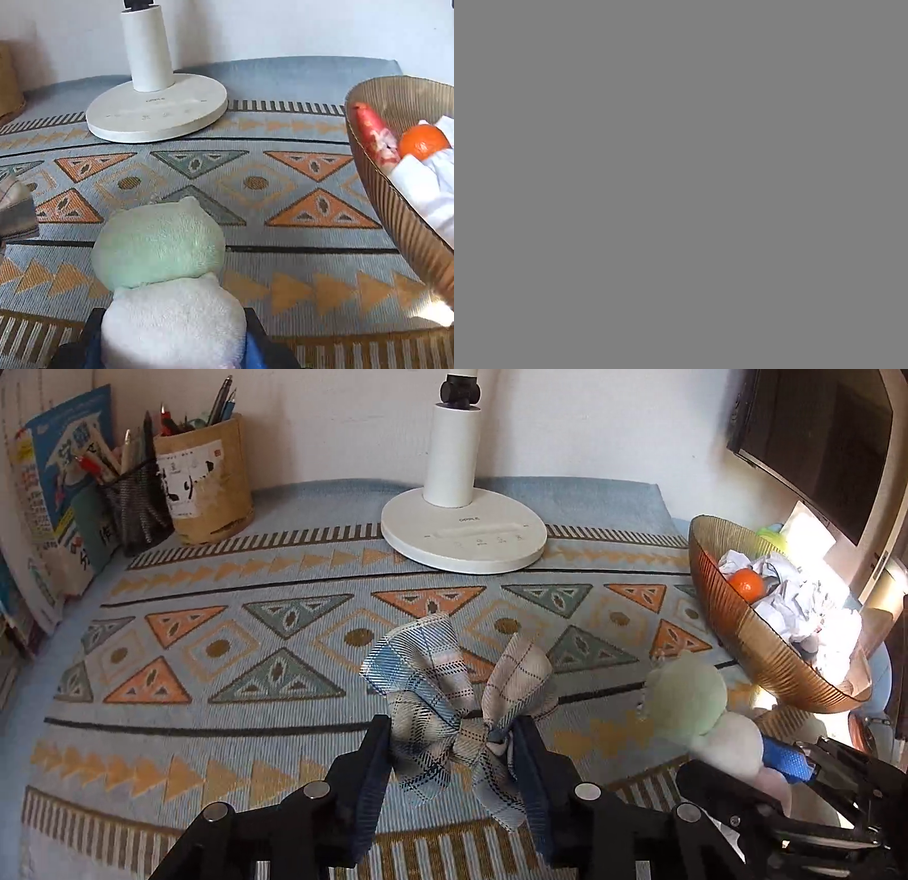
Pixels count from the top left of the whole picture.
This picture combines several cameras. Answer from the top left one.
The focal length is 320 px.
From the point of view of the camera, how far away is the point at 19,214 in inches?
5.29

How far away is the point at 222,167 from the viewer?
0.838ft

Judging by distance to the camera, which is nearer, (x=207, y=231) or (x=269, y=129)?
(x=207, y=231)

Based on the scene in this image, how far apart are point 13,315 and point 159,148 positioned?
7.32 inches

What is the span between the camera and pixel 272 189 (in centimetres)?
23.3

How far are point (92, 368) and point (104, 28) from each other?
1.365 feet

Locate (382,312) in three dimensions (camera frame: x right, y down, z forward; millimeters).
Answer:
(91, 67, 153)

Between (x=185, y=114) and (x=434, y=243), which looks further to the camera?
(x=185, y=114)

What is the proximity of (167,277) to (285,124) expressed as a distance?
0.790 ft

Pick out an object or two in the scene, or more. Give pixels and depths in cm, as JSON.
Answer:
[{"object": "amber ribbed bowl", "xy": [436, 261], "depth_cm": 10.8}]

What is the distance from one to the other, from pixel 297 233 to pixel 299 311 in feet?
0.183

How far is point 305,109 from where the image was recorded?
0.338m

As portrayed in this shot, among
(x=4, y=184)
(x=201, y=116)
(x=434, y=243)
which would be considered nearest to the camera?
(x=434, y=243)

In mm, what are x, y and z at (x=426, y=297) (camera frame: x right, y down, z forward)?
(127, 61, 159)

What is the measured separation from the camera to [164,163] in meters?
0.261

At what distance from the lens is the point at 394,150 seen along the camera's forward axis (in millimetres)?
186

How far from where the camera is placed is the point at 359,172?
0.171 meters

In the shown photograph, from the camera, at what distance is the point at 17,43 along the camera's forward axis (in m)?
0.366
